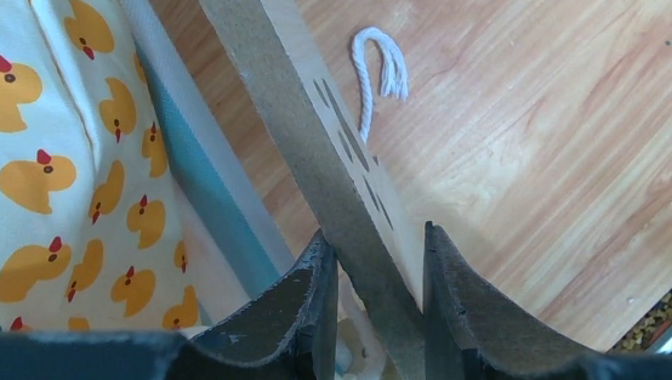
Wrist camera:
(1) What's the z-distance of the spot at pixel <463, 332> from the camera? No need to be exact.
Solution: I'd estimate 8 cm.
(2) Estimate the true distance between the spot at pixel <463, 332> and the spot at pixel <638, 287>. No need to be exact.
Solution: I'd say 38 cm.
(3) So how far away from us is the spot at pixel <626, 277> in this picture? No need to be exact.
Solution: I'd estimate 38 cm.
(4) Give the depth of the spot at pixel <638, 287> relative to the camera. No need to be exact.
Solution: The spot at pixel <638, 287> sits about 38 cm away.
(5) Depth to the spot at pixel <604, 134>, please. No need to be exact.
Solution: Roughly 35 cm from the viewpoint.
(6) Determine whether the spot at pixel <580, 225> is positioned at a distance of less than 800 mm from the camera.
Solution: yes
